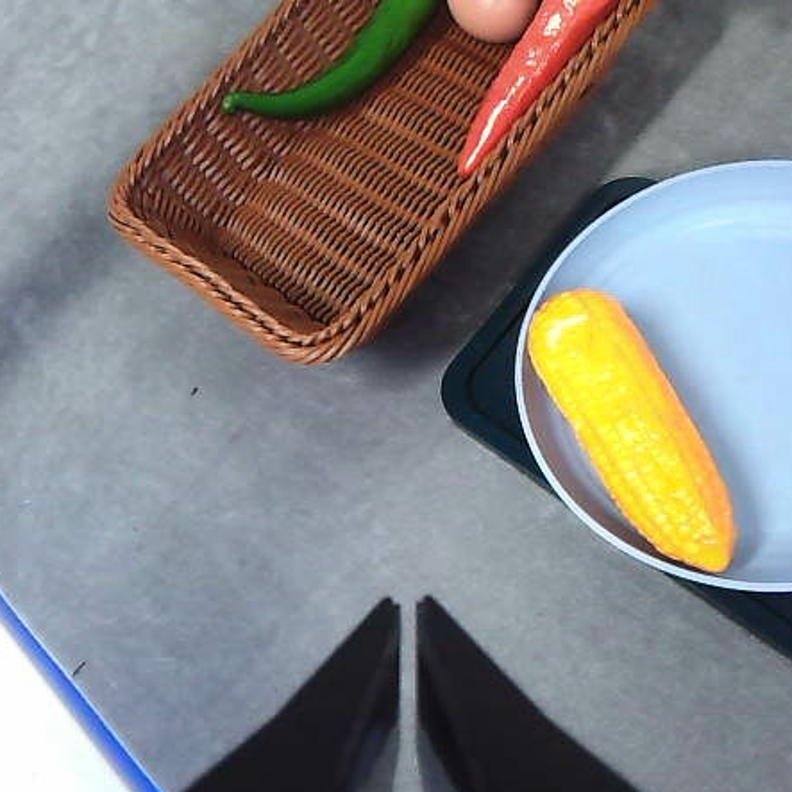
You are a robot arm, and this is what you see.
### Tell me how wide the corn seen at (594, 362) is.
The breadth of the corn seen at (594, 362) is about 4.2 cm.

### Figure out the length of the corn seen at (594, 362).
Along its longest axis, the corn seen at (594, 362) measures 13.2 cm.

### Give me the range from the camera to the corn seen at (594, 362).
The camera sees the corn seen at (594, 362) at a depth of 33.6 cm.

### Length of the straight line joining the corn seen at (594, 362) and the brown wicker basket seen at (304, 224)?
The vector from the corn seen at (594, 362) to the brown wicker basket seen at (304, 224) has a length of 21.0 cm.

